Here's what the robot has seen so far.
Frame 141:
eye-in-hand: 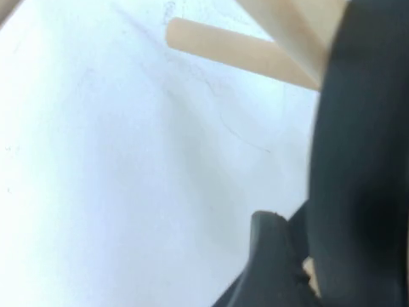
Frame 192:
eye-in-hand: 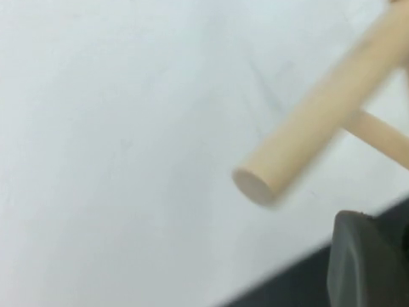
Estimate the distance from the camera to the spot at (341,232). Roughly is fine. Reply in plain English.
11 centimetres from the camera.
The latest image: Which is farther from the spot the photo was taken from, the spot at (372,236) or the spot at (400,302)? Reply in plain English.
The spot at (372,236).
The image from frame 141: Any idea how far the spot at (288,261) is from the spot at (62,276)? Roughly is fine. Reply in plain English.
I'd say 25 centimetres.
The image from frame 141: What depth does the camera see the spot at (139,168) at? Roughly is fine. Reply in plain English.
It's 32 centimetres away.
